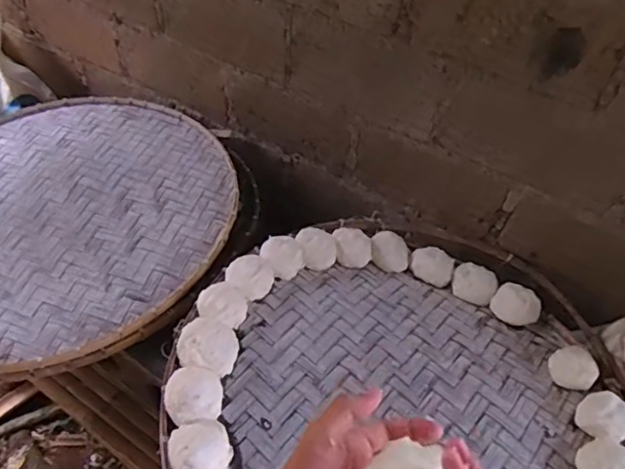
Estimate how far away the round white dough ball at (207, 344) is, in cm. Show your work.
Endpoints: (178, 338), (238, 356)
Physical span ≈ 10.1 cm
Span in the image = √((238 − 178)² + (356 − 338)²) = 63 px
Focal length ≈ 560 px
Depth = focal length × physical span / span in the image = 560 × 10.1 / 63 = 89.8 cm
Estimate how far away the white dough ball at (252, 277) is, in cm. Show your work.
Endpoints: (232, 261), (269, 291)
Physical span ≈ 8.5 cm
Span in the image = √((269 − 232)² + (291 − 261)²) = 48 px
Depth = focal length × physical span / span in the image = 560 × 8.5 / 48 = 99.2 cm
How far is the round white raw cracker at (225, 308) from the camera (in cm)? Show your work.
Endpoints: (197, 297), (246, 315)
Physical span ≈ 8.9 cm
Span in the image = √((246 − 197)² + (315 − 297)²) = 52 px
Depth = focal length × physical span / span in the image = 560 × 8.9 / 52 = 95.8 cm
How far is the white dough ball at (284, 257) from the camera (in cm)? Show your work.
Endpoints: (259, 255), (303, 255)
Physical span ≈ 8.1 cm
Span in the image = 303 − 259 = 44 px
Depth = focal length × physical span / span in the image = 560 × 8.1 / 44 = 103.1 cm
